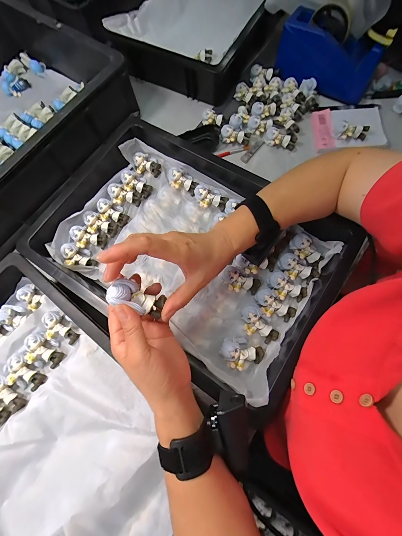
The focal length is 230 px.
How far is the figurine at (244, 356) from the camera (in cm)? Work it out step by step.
Endpoints: (219, 353), (264, 353)
Actual size ≈ 6.7 cm
Apparent size = 264 - 219 = 45 px
Distance = focal length * actual size / apparent size = 230 * 6.7 / 45 = 34.2 cm
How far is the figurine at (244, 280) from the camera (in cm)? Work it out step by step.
Endpoints: (225, 270), (259, 287)
Actual size ≈ 6.3 cm
Apparent size = sqrt((259 - 225)^2 + (287 - 270)^2) = 38 px
Distance = focal length * actual size / apparent size = 230 * 6.3 / 38 = 38.1 cm
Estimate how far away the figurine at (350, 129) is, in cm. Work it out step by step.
Endpoints: (338, 132), (365, 138)
Actual size ≈ 5.7 cm
Apparent size = sqrt((365 - 338)^2 + (138 - 132)^2) = 28 px
Distance = focal length * actual size / apparent size = 230 * 5.7 / 28 = 46.8 cm
